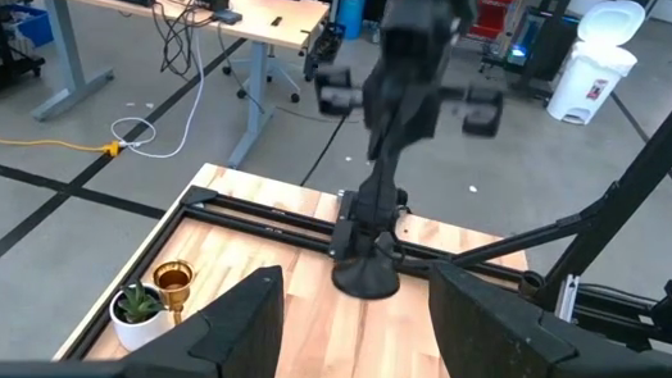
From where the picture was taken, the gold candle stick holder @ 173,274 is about 33 centimeters away.
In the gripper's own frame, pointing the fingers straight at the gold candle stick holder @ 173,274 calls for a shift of 13 centimeters left and 11 centimeters down.
